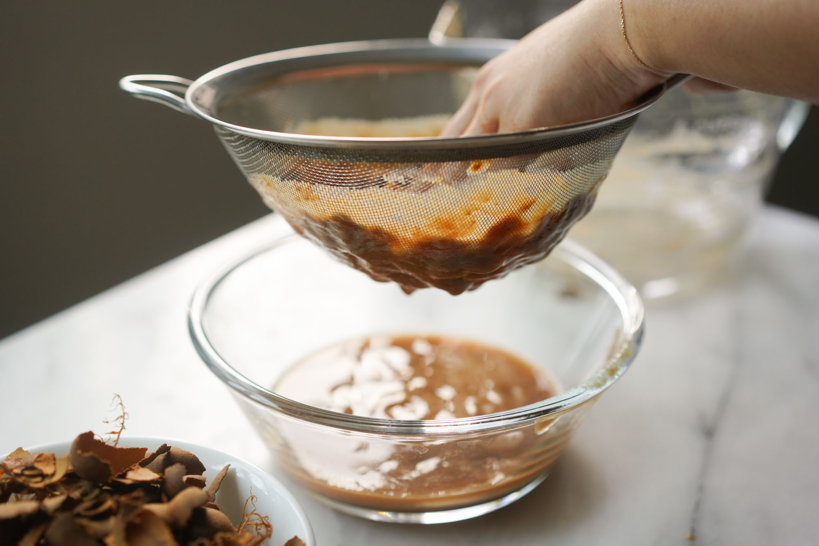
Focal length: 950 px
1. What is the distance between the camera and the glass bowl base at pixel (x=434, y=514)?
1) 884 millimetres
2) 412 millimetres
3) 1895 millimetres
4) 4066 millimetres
2
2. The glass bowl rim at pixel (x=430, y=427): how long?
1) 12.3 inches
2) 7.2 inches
2
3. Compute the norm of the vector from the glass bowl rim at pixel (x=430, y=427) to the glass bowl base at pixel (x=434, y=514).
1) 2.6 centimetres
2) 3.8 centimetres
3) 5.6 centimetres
3
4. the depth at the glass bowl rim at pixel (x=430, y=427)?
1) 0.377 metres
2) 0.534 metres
1
